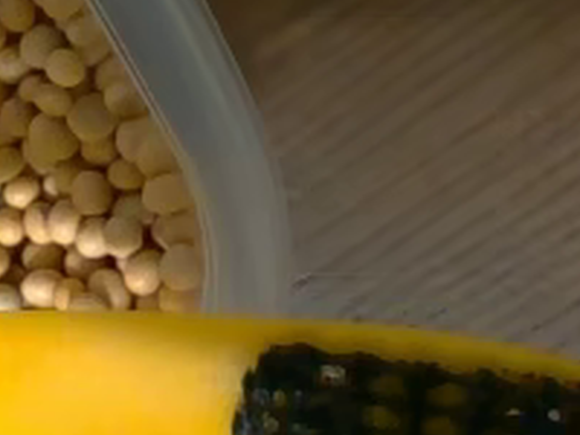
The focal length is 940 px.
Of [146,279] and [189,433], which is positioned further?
[146,279]

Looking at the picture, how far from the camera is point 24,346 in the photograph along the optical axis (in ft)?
0.38

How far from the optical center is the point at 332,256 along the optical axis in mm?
188

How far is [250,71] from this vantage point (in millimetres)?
182

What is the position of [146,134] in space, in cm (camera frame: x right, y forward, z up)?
(-2.1, 13.5, 1.2)

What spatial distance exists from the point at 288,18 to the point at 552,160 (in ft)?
0.18

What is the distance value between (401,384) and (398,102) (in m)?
0.08

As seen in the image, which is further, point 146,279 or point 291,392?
point 146,279

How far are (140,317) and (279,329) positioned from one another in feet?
0.06

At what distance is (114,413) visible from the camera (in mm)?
115

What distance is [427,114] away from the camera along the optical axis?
184mm

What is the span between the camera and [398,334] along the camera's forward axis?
116mm

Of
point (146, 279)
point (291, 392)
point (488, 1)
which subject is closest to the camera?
point (291, 392)

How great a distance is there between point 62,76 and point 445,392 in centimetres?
6.9

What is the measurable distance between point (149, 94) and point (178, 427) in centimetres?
4.2

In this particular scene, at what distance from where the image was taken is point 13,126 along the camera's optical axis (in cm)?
14.0

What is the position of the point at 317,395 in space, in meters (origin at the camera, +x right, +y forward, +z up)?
(0.003, 0.114, -0.021)

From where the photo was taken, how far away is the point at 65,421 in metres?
0.12

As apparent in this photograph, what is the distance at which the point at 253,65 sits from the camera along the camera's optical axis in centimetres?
18.2

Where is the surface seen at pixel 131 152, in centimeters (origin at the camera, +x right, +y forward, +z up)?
(-2.3, 13.7, 1.0)

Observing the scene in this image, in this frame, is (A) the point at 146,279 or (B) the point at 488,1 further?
(B) the point at 488,1

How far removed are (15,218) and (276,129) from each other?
61 mm

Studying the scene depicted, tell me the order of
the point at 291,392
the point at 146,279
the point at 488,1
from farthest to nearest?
1. the point at 488,1
2. the point at 146,279
3. the point at 291,392
